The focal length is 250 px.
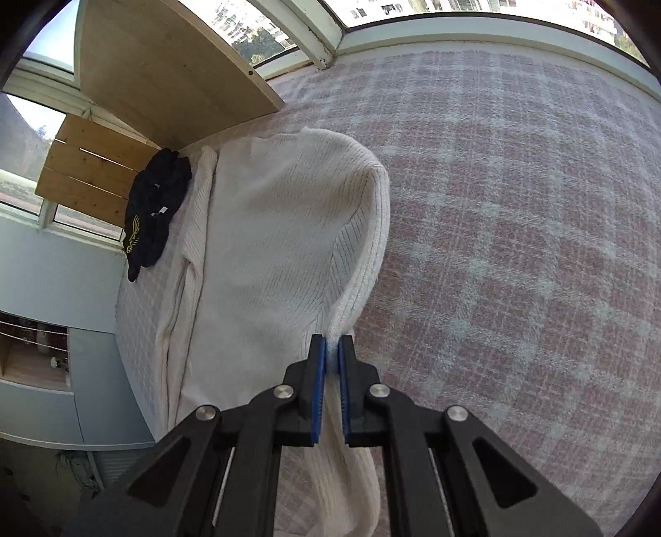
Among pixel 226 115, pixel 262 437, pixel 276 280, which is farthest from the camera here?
pixel 226 115

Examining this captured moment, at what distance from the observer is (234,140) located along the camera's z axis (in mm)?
349

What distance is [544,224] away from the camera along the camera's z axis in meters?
0.122

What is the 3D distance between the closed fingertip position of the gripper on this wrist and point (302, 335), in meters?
0.077

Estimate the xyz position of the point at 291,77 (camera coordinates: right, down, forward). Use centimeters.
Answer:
(-6.3, -33.1, 32.4)

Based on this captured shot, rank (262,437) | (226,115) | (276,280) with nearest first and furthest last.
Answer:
(262,437), (276,280), (226,115)

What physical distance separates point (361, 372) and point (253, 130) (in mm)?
373

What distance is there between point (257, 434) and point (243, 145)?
1.203ft

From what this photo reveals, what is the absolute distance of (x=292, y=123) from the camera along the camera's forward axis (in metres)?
0.280

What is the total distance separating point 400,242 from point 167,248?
0.449 m

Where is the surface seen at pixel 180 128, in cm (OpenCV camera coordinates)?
(-33.8, -33.6, 43.2)

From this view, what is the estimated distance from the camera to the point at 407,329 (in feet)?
0.533

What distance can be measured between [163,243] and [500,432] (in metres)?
0.586

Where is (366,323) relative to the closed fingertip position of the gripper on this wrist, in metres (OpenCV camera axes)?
(0.026, -0.003, 0.050)

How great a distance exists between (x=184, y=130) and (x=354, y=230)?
1.718 feet

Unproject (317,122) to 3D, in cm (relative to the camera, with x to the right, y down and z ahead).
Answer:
(-1.4, -17.9, 25.6)

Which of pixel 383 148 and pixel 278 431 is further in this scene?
pixel 383 148

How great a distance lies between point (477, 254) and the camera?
147 millimetres

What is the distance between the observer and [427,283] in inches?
6.35

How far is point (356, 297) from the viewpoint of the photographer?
0.467 feet

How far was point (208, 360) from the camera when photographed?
0.914ft

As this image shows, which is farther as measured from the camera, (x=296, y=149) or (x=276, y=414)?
(x=296, y=149)

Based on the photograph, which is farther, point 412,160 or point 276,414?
point 412,160

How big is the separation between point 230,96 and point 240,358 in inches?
14.60

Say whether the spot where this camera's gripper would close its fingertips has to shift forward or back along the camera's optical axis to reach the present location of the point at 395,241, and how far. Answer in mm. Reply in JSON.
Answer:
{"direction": "forward", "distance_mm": 49}

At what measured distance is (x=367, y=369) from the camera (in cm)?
10.0

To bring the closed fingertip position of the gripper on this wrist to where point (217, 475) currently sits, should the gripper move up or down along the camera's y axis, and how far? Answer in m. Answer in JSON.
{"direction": "down", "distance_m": 0.025}
